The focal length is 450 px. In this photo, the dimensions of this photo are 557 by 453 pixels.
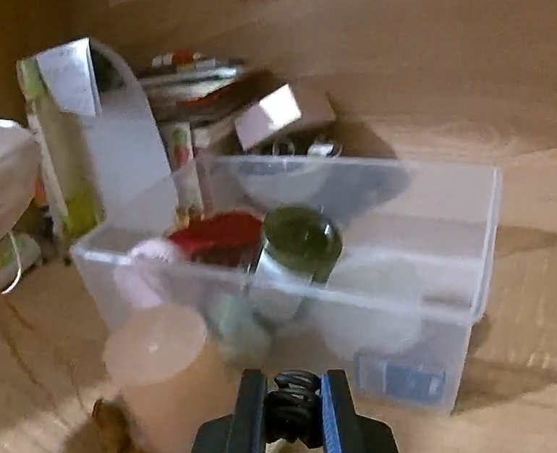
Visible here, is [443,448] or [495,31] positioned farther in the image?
[495,31]

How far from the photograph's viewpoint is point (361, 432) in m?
0.085

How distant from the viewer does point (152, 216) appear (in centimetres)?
34.7

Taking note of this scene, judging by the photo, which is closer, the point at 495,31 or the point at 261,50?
the point at 495,31

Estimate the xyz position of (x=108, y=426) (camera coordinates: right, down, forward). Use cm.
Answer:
(-9.8, 11.1, 22.4)

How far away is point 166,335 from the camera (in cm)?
20.2

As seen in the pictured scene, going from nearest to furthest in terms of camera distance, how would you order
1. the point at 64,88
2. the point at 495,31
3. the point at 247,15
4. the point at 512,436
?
the point at 512,436
the point at 495,31
the point at 64,88
the point at 247,15

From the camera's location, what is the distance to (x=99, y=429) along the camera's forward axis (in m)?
0.230

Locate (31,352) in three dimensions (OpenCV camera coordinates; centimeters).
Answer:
(-20.3, 9.7, 31.5)

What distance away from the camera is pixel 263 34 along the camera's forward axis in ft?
1.433

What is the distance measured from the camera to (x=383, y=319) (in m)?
0.190

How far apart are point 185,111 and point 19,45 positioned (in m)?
0.283

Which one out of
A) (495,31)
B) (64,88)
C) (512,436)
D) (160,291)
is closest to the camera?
(512,436)

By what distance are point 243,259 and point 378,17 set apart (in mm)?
258

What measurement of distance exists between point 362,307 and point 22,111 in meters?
0.496

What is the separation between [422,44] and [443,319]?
29.3 cm

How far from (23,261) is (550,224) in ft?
1.712

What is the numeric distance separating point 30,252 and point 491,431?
46.0cm

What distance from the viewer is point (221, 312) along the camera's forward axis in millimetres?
245

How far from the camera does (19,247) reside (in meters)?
0.434

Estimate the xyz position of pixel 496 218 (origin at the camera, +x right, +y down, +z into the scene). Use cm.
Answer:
(12.2, -0.7, 23.2)

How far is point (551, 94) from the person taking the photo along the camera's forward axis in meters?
0.334
